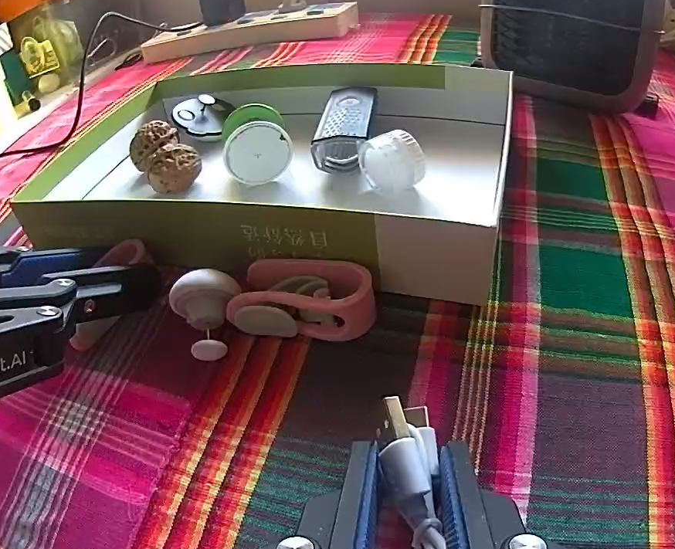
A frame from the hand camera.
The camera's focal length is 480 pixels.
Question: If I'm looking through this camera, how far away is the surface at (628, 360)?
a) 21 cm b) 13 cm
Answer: b

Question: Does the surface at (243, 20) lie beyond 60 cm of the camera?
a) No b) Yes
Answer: a

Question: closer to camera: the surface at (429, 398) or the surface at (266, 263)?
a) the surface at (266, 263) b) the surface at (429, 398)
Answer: b

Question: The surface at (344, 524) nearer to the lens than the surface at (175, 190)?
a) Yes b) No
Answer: a

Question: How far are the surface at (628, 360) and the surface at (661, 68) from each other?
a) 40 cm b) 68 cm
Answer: a

